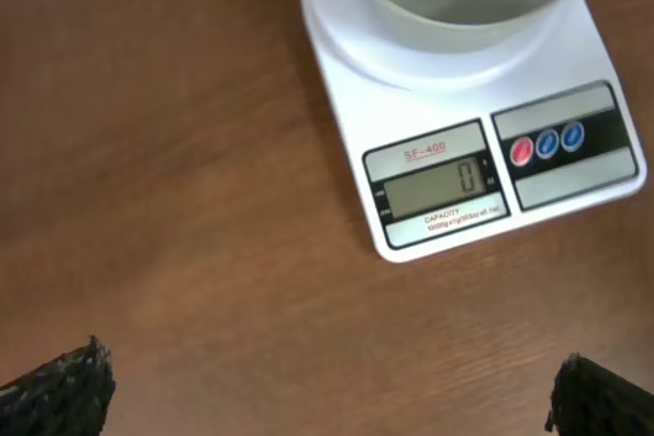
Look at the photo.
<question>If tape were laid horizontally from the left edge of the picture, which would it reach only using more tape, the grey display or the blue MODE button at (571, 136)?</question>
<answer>The blue MODE button.</answer>
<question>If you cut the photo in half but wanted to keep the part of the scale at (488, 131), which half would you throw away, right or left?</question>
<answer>Left.</answer>
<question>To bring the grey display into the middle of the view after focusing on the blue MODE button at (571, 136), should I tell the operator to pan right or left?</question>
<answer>Left.</answer>
